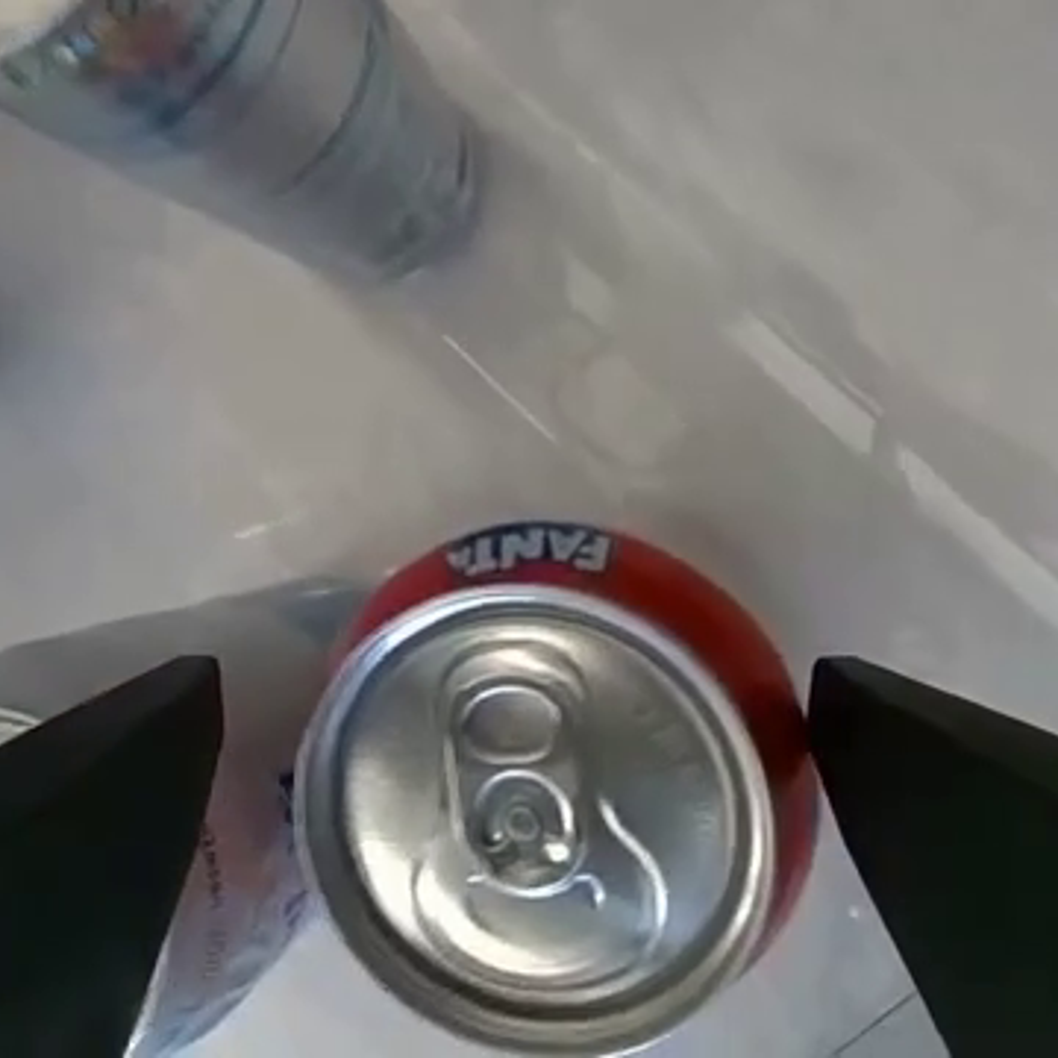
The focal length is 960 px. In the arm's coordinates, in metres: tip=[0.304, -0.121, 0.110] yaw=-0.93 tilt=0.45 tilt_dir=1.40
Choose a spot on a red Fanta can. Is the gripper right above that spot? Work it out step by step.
Red Fanta can: pixel (542, 780)
Spot straight below the gripper: (530, 702)
Gap right in the image ≈ 0.001 m
Gap up in the image ≈ -0.008 m
Image right, in the arm's axes = (cos(yaw), sin(yaw)) = (cos(-0.93), sin(-0.93)) = (0.598, -0.802)
Image up, in the arm's axes = (-sin(yaw), cos(yaw)) = (0.802, 0.598)
Move = gap right · image right + gap up · image up = 0.001 · (0.598, -0.802) + (-0.008) · (0.802, 0.598) = (-0.006, -0.006) m
Goal = tip + move = (0.304, -0.121) + (-0.006, -0.006) = (0.298, -0.127) m
Distance to move = √((-0.006)² + (-0.006)²) = 0.008 m
Lined up (within 0.02 m)? 0.008 < 0.02, so yes
